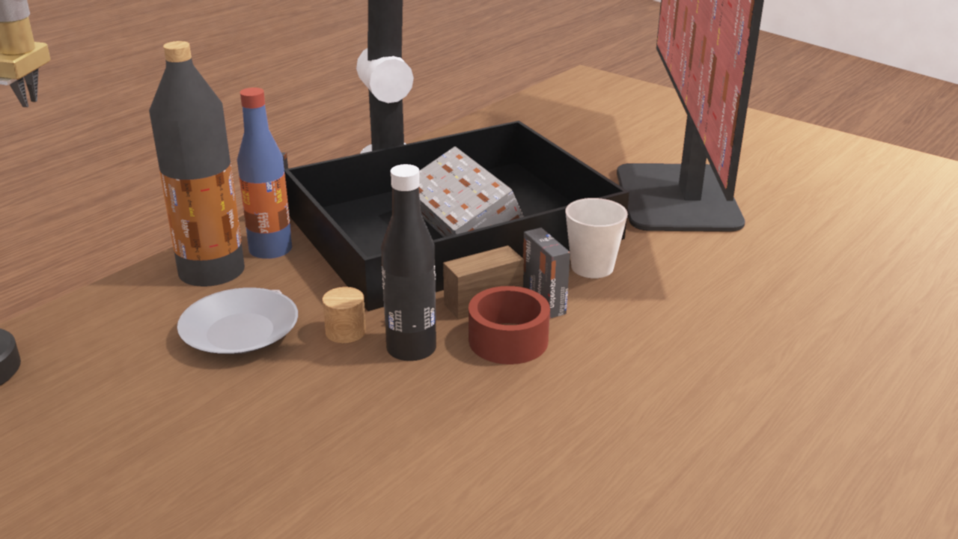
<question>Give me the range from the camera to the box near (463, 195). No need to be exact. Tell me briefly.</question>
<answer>The camera is 1.3 metres from the box near (463, 195).</answer>
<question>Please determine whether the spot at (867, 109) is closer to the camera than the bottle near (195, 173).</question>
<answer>no</answer>
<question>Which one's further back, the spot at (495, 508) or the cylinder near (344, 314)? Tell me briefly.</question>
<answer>The more distant is the cylinder near (344, 314).</answer>
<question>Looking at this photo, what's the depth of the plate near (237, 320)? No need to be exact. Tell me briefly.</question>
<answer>1.2 metres from the camera.</answer>
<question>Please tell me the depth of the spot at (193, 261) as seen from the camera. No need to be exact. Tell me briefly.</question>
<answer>Looks like 1.3 metres.</answer>
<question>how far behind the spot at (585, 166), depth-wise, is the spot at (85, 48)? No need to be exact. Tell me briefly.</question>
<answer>Approximately 2.9 metres.</answer>
